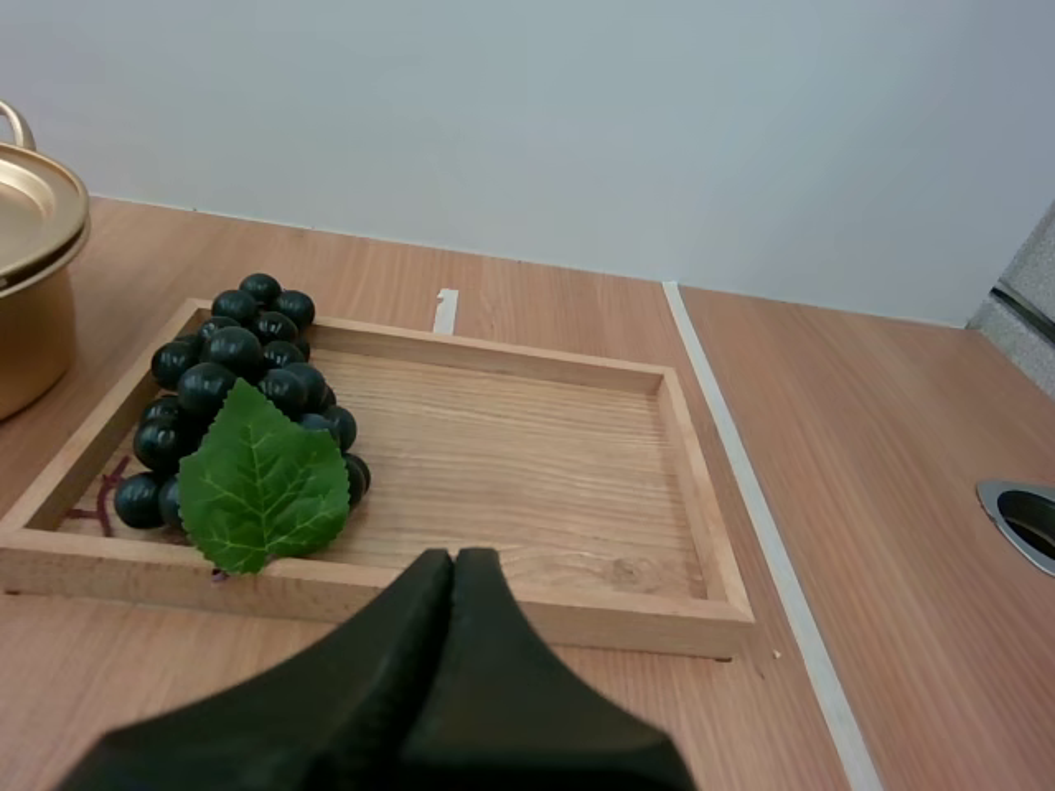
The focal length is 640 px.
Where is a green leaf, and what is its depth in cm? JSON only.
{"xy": [266, 478], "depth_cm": 21.0}
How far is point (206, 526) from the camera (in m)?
0.20
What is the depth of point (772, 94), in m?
0.41
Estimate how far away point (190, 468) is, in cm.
19.7
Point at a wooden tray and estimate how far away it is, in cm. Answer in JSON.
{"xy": [544, 478], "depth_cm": 29.4}
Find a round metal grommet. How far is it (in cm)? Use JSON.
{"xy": [1031, 519], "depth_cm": 34.5}
